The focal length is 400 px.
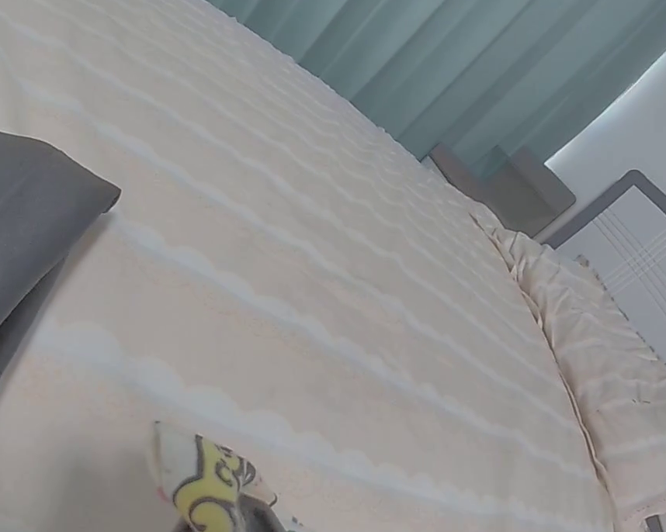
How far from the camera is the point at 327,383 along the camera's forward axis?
0.720 feet

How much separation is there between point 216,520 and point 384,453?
0.165m

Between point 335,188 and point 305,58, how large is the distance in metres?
0.870

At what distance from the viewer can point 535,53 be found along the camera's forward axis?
1.224 meters

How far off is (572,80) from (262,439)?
1.610 meters

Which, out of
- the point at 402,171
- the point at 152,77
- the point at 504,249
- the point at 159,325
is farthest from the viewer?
the point at 504,249

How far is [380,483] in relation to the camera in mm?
199

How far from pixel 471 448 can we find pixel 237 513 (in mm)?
267

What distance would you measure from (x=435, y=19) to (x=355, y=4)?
0.804 feet

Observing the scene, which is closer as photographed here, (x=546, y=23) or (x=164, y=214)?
(x=164, y=214)

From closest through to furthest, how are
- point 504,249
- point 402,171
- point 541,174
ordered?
1. point 402,171
2. point 504,249
3. point 541,174

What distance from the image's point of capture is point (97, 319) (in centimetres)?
14.0

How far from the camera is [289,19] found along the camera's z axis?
41.04 inches

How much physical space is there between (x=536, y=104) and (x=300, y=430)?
153.2 cm

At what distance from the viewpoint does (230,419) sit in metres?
0.159

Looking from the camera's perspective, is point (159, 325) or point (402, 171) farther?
point (402, 171)

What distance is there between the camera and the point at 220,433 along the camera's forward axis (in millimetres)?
150

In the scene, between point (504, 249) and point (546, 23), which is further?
point (546, 23)

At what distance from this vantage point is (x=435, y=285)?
462mm

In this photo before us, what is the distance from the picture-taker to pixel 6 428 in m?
0.090

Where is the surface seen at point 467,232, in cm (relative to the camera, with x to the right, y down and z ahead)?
(27.4, -6.9, 82.6)

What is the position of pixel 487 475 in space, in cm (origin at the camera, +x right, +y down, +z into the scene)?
(12.6, 15.6, 28.8)

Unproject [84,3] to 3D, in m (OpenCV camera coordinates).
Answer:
(-0.259, -0.307, 0.350)
